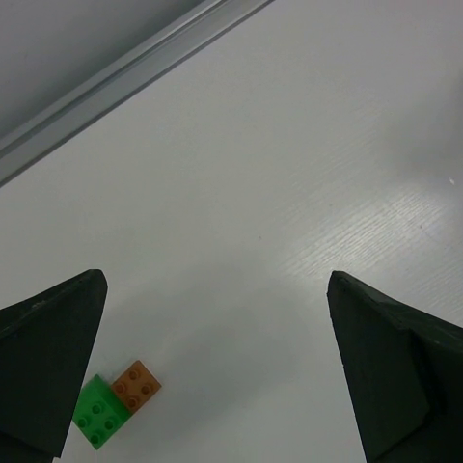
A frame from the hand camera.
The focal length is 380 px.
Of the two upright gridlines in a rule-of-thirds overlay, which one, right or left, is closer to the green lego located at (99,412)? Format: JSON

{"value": "left"}

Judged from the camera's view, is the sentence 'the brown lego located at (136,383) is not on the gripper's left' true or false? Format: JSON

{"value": "false"}

